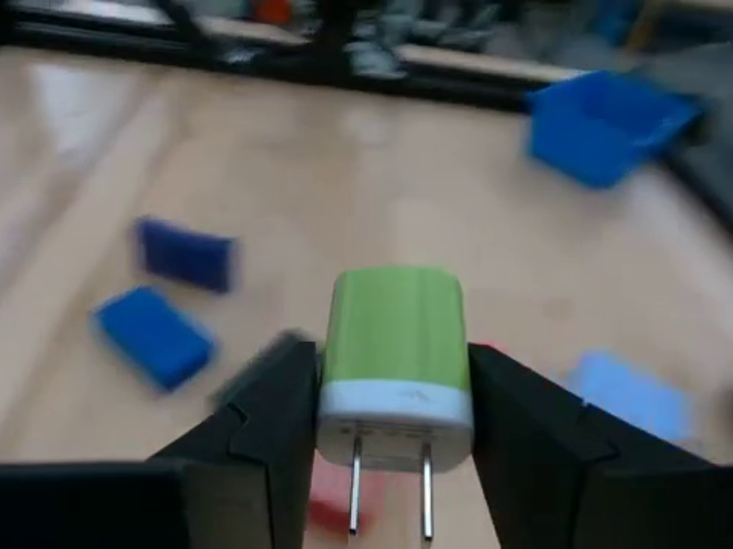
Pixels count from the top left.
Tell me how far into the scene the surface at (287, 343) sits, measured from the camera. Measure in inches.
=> I'd estimate 10.4 inches.
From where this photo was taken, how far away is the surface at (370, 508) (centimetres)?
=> Around 21.8 centimetres.
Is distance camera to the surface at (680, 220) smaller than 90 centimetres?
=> Yes.
